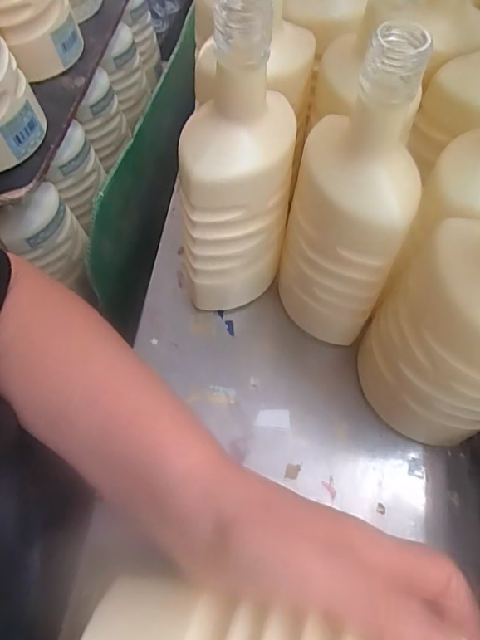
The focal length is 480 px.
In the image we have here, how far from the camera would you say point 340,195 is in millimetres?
278

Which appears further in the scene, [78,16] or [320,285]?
[78,16]

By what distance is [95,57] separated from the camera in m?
0.563

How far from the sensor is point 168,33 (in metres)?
0.997

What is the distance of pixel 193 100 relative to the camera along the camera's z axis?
0.455 metres

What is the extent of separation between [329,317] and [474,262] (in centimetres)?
15.0

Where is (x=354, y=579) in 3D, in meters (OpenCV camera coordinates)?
(0.048, 0.107, 0.208)

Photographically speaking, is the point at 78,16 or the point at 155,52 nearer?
the point at 78,16

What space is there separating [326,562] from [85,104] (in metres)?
0.649

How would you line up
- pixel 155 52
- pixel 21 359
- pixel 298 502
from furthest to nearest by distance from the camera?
pixel 155 52 → pixel 21 359 → pixel 298 502

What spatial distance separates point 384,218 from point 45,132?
1.273ft

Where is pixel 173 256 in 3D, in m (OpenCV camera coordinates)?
(-0.064, -0.062, 0.452)

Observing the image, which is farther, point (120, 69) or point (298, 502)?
point (120, 69)

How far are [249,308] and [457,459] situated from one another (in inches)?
8.15

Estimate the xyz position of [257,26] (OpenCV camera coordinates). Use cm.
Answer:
(0.9, -15.1, 23.1)

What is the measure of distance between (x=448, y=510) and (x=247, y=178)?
28.4 centimetres

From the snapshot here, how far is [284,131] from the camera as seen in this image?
0.302m

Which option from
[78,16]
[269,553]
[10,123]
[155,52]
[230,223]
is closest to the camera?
[269,553]

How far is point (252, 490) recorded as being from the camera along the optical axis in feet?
0.766

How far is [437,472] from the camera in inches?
14.79

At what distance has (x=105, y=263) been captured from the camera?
1.774 ft

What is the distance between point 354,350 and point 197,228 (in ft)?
0.591

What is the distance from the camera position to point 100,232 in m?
0.497
